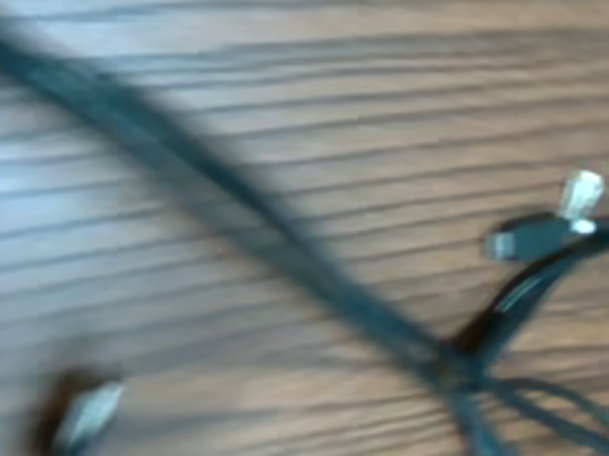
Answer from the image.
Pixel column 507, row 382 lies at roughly 25.4 cm from the camera.
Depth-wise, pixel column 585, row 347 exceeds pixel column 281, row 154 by 5.6 cm.
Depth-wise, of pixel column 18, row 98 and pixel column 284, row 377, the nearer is pixel column 18, row 98.
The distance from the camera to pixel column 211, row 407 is 21.0 cm.
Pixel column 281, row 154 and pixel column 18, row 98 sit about 6.1 cm from each other.
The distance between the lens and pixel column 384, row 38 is 22.4 cm.
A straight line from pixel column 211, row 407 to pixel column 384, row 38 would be 10.8 cm long.
